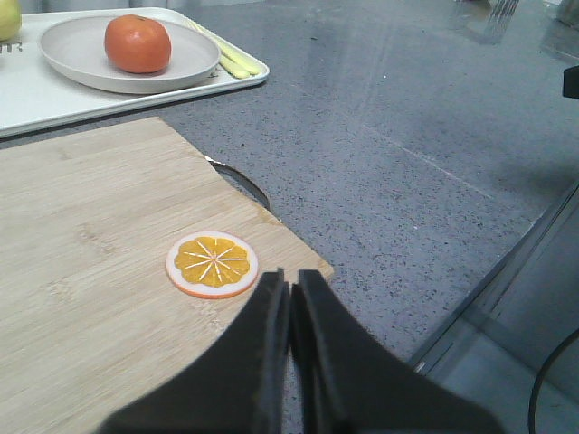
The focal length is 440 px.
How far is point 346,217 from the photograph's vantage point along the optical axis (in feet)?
1.240

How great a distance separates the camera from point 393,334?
289 mm

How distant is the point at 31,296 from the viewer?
25.1cm

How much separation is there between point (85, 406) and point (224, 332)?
164 millimetres

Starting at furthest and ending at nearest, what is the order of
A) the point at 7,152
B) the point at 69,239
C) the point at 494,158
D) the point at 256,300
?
1. the point at 494,158
2. the point at 7,152
3. the point at 69,239
4. the point at 256,300

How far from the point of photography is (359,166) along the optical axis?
0.447m

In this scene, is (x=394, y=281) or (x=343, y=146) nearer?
(x=394, y=281)

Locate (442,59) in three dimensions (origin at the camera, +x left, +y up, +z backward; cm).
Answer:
(-26.3, 23.7, -77.0)

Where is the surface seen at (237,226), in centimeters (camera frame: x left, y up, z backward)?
(3.9, -2.2, -32.3)

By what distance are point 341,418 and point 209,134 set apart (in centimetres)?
41.4

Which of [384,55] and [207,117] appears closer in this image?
[207,117]

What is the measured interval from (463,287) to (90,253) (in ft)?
0.862

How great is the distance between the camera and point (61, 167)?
1.133ft

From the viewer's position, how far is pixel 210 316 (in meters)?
0.258

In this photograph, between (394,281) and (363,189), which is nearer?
(394,281)

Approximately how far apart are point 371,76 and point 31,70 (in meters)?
0.436

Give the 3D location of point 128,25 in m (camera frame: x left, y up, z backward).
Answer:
(0.176, 0.186, -0.485)

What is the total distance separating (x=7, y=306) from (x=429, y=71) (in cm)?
65.0

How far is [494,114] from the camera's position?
0.609 metres

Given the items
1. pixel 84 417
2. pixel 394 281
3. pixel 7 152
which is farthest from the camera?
pixel 7 152

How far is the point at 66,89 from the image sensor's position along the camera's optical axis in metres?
0.469

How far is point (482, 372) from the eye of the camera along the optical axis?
3.873 ft

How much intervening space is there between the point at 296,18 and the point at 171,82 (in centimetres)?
43.4
